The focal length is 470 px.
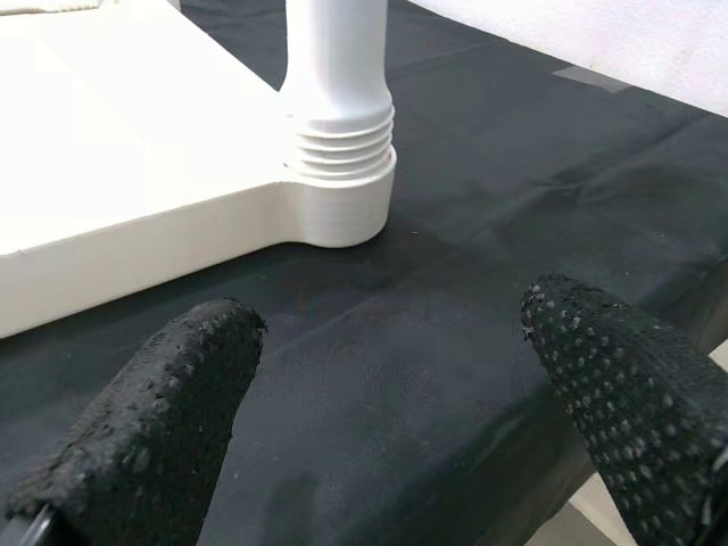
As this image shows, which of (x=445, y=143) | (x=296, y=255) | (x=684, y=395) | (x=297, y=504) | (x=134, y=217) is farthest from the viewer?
(x=445, y=143)

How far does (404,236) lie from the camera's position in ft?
0.804

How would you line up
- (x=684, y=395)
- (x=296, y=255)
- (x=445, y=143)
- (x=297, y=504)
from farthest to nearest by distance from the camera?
1. (x=445, y=143)
2. (x=296, y=255)
3. (x=297, y=504)
4. (x=684, y=395)

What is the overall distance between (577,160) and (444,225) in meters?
0.122

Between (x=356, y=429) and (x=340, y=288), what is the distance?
0.234 feet

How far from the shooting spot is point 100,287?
19.0cm

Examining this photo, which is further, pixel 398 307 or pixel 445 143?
pixel 445 143

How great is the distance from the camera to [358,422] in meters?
0.168

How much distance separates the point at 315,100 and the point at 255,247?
7.6 centimetres

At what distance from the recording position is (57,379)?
0.175 metres

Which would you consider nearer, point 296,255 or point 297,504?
point 297,504

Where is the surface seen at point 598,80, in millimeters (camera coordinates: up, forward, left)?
(170, 408, -204)

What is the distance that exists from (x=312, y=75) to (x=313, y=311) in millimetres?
99

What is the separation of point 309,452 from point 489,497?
68mm

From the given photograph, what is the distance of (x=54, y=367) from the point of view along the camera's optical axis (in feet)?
0.583

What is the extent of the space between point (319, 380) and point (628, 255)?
0.172 metres

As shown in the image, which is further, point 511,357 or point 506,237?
point 506,237

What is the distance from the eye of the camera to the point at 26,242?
17.4cm

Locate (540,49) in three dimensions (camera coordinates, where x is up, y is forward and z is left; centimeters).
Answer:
(22.8, 47.1, -17.6)

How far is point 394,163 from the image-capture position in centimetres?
23.0

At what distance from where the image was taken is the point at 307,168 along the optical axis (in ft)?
0.688

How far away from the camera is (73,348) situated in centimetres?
18.4

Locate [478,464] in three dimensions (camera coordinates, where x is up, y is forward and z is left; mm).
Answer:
(-68, 163, -39)
